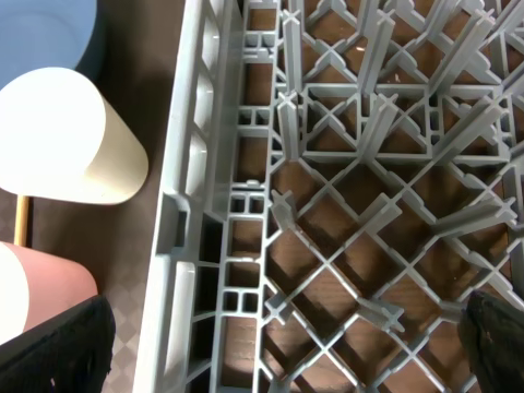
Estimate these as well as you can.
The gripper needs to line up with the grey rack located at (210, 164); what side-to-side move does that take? It's 4.4cm left.
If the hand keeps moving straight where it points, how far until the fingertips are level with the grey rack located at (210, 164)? Still 13.1cm.
